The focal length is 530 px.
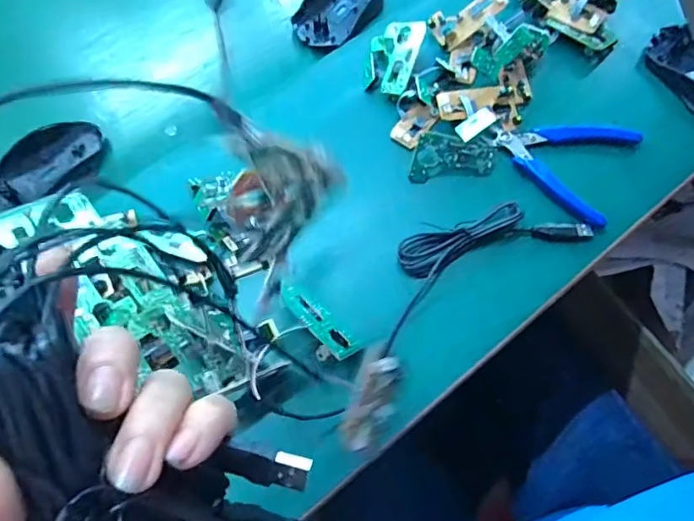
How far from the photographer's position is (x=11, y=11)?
62.0cm

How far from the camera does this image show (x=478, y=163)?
1.439ft

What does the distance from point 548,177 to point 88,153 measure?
0.397 meters

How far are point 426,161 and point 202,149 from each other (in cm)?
19.6

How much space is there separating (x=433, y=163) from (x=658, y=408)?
413mm

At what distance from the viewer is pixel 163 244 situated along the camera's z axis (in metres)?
0.404

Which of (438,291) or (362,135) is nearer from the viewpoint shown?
(438,291)

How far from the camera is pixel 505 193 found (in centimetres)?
43.1

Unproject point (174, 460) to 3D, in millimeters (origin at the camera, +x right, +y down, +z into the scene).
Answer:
(-51, 59, 156)

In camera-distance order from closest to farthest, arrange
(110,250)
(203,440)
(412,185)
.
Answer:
(203,440) → (110,250) → (412,185)

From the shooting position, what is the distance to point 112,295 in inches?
14.54

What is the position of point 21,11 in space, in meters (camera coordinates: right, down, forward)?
(-0.387, -0.296, 0.626)

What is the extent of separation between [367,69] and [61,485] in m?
0.427

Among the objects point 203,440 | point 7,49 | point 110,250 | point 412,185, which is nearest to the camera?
point 203,440

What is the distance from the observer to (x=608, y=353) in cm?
65.4

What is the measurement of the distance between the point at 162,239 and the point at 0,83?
1.307 feet

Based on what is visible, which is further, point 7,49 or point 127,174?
point 7,49

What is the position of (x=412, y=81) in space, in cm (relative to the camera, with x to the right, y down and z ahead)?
(5.8, -15.6, 45.9)

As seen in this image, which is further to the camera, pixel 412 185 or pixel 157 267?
pixel 412 185

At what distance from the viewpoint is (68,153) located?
46.8 cm

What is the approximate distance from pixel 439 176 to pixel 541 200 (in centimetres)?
8.5

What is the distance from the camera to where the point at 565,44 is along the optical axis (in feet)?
1.675

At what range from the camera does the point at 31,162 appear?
46.4 cm
